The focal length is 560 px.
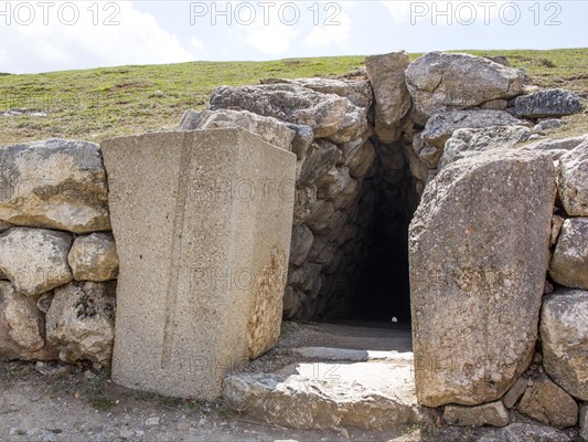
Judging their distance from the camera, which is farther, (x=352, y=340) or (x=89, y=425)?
(x=352, y=340)

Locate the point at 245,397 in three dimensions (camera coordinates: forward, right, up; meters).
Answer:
(3.74, -0.32, -1.17)

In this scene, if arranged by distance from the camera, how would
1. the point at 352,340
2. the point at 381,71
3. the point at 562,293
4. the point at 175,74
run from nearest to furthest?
the point at 562,293, the point at 352,340, the point at 381,71, the point at 175,74

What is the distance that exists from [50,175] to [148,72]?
401 inches

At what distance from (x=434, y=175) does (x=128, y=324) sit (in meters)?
3.98

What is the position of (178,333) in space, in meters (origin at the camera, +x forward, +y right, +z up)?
(3.88, -0.80, -0.77)

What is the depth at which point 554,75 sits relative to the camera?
8091 millimetres

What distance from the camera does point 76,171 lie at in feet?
13.7

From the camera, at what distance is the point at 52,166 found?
4.21 meters

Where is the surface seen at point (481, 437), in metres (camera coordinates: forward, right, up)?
(3.38, 1.13, -1.30)

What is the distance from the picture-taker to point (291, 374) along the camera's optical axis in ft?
13.1

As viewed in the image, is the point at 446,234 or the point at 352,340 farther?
the point at 352,340

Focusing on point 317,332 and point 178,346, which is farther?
point 317,332

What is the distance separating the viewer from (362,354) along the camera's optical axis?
15.1 ft

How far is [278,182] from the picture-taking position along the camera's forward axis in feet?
14.4

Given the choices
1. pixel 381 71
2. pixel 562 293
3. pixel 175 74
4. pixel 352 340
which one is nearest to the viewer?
pixel 562 293

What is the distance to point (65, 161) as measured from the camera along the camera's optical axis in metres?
4.20

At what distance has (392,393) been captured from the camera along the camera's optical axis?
3.66 metres

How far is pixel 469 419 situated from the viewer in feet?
11.4

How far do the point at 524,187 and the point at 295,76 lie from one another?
7516mm

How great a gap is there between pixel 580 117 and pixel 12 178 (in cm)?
541

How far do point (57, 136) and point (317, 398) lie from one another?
4845mm

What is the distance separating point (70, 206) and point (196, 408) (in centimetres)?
178
